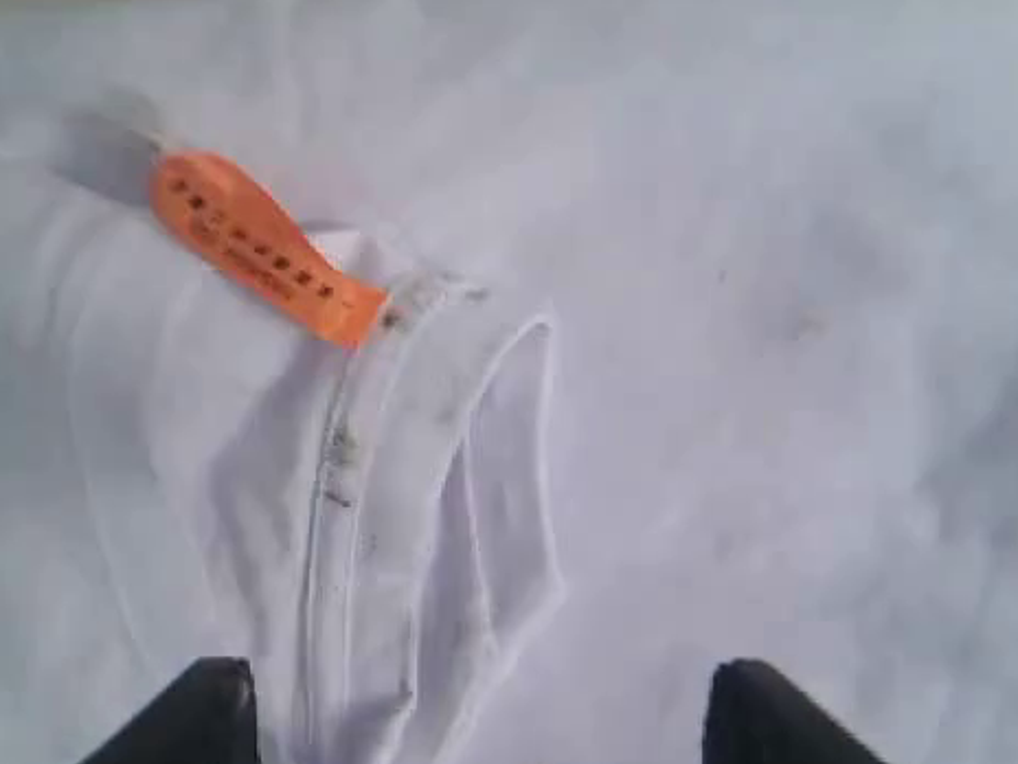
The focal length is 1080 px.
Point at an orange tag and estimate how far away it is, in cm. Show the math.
Position in the image: (207, 200)
Opposite edges: (237, 281), (289, 215)
Size in pixels = √((289 - 237)² + (281 - 215)²) = 84 px
Real size ≈ 1.8 cm
Distance from the camera = focal length × real size / size in pixels = 1080 × 1.8 / 84 = 23.1 cm
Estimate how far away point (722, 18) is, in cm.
21.7
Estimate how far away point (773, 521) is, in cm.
21.4
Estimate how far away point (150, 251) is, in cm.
23.5
